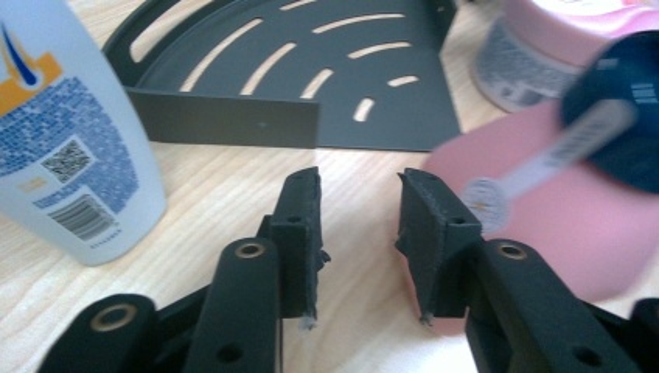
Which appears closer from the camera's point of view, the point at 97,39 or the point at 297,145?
the point at 297,145

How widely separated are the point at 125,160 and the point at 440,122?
193 mm

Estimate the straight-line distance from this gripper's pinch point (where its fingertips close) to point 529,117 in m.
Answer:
0.07

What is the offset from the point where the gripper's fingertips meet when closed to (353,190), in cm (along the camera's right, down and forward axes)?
(0.5, -0.5, 8.9)

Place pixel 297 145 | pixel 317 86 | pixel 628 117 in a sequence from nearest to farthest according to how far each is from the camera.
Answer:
pixel 628 117
pixel 297 145
pixel 317 86

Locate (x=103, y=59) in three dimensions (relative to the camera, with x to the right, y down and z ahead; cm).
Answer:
(-8.3, -4.7, 12.3)

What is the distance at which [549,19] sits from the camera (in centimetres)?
19.7

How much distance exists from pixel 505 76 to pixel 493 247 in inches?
8.09

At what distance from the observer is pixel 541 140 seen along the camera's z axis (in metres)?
0.11

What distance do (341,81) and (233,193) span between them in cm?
11.8

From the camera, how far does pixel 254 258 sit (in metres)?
0.07

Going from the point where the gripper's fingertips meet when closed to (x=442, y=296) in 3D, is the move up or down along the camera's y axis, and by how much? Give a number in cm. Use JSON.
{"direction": "down", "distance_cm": 1.9}

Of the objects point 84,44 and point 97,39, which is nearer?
point 84,44

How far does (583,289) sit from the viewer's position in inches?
4.45

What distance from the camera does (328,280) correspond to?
0.17 metres

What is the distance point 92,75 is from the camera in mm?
119

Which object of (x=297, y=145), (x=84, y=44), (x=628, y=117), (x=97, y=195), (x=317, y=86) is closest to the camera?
(x=628, y=117)

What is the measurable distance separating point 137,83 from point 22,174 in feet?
0.46

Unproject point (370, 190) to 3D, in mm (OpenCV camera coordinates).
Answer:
(25, 2, 204)

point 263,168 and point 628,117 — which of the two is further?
point 263,168

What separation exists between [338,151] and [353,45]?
0.356 feet

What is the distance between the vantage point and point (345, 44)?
27.3cm

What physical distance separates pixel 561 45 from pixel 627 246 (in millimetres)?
148

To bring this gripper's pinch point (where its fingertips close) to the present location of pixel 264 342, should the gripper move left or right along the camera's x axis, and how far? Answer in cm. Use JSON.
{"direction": "left", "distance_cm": 1.9}

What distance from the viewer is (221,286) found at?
0.06m

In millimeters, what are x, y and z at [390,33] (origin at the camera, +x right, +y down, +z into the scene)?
(52, -130, 286)

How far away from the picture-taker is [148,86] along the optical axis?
0.23 meters
